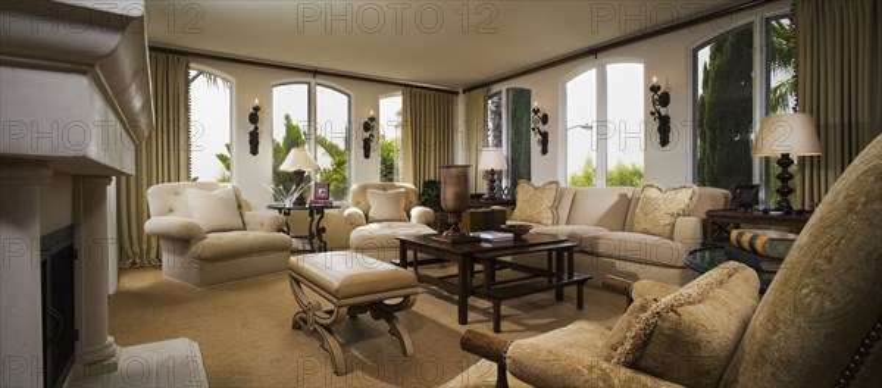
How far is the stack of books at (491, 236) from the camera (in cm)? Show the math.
Edges: (469, 235), (513, 235)
True size ≈ 31.7 cm
Size in the image = 513 - 469 = 44 px
Focal length ≈ 440 px
Distance from the camera = focal length × true size / size in the image = 440 × 31.7 / 44 = 317.0 cm
